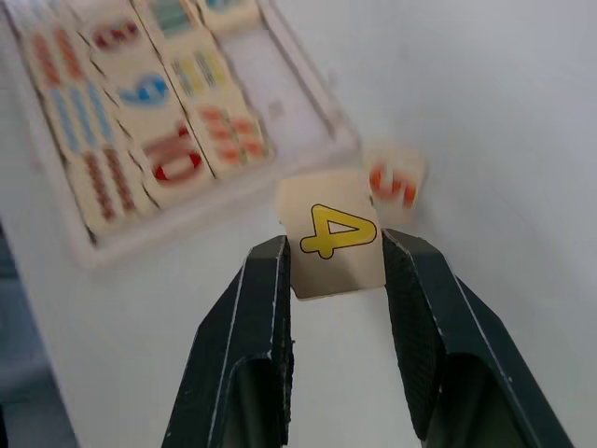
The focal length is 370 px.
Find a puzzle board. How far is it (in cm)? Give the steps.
Pixel: (171, 109)
Edge pixels: (33, 141), (288, 33)
Apparent size = √((288 − 33)² + (141 − 33)²) = 277 px
Real size ≈ 13.1 cm
Distance = focal length × real size / apparent size = 370 × 13.1 / 277 = 17.5 cm
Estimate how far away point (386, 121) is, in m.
0.172
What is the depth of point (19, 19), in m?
0.180
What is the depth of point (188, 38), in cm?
17.8
